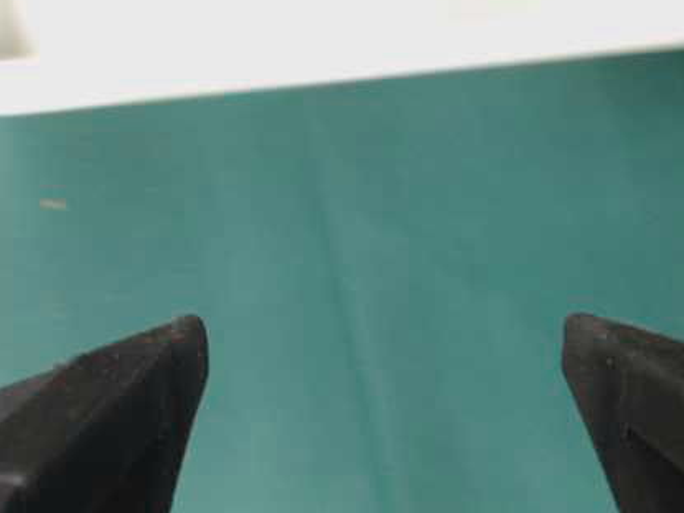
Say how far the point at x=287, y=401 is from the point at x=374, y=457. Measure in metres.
0.026 m
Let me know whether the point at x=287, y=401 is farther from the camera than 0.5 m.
No
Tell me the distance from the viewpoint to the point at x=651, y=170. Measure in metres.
0.310 m
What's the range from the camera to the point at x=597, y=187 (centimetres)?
30.3 cm
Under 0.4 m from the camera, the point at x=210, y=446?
Yes
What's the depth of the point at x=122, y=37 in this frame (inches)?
10.6 in
